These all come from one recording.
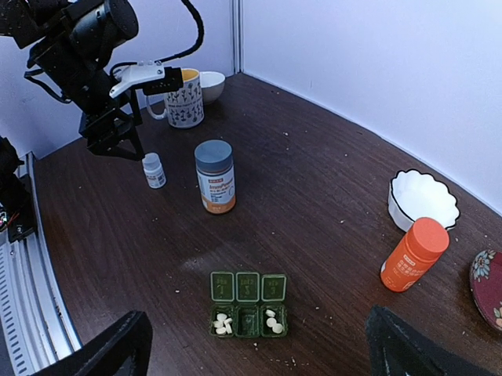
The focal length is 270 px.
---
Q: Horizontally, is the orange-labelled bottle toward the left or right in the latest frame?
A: right
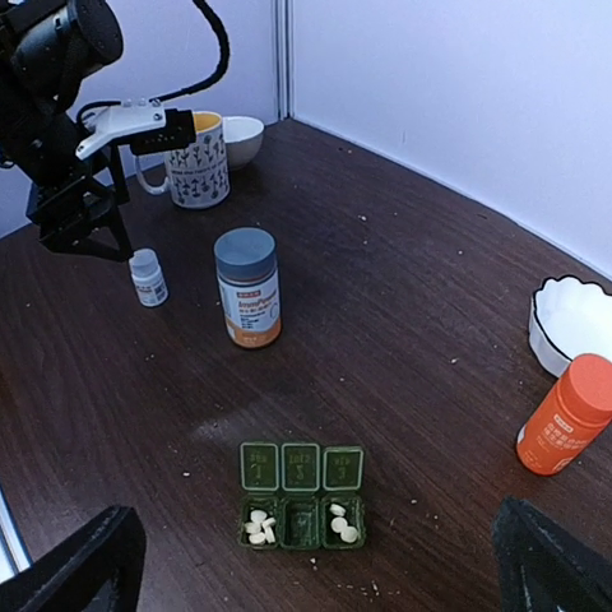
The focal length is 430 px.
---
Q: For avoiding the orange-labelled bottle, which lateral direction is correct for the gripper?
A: left
